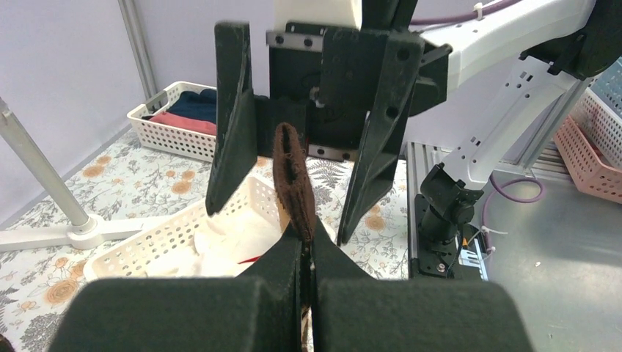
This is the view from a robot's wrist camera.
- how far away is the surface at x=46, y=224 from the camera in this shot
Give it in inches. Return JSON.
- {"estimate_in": 22.2}
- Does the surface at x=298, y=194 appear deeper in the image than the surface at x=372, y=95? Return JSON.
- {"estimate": false}
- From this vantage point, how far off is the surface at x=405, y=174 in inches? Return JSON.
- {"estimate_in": 29.6}
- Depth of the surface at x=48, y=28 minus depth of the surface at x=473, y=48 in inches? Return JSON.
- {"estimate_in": 11.2}
